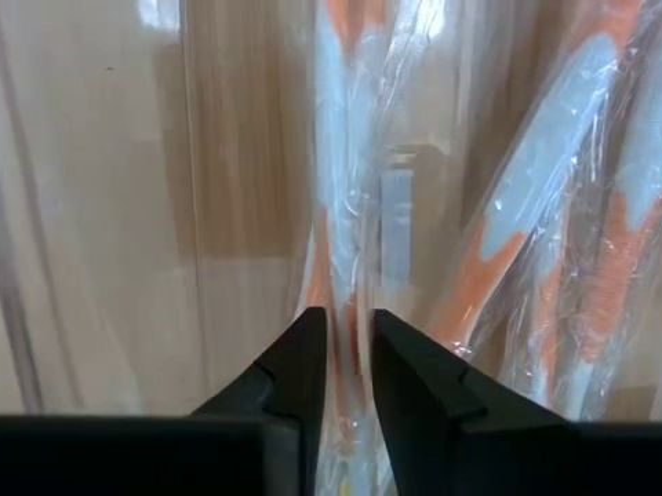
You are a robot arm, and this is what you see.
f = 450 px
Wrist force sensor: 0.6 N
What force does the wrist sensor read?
The wrist force sensor reads 0.6 N.
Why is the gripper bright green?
It isn't green; it's black.
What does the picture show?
A black gripper is over a wood-look surface with several orange and pale blue items in clear plastic wrapping.
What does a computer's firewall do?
It monitors network traffic and blocks connections that its rules don't allow.
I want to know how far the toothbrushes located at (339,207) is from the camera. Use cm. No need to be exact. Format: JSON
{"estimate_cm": 13}
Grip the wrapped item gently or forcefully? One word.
Gently
